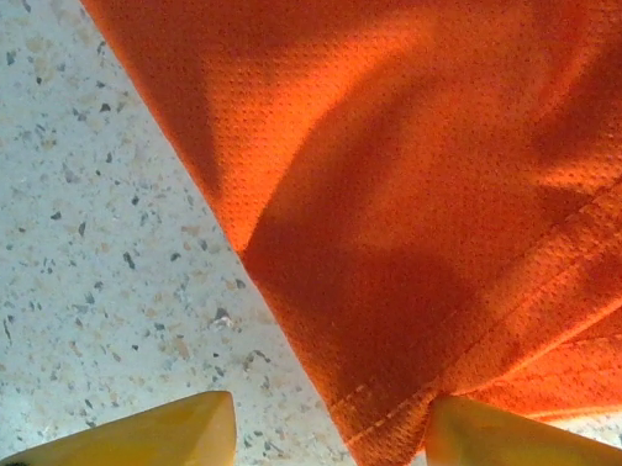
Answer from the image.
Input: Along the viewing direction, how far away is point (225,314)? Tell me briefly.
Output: Approximately 4.4 inches.
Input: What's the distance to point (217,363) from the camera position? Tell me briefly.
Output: Approximately 4.6 inches.
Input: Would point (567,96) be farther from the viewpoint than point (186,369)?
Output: No.
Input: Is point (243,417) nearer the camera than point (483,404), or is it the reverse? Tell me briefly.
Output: Point (483,404) is closer to the camera.
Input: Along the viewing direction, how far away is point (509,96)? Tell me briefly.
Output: About 3.3 inches.
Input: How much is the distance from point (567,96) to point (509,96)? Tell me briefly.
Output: 0.4 inches or so.
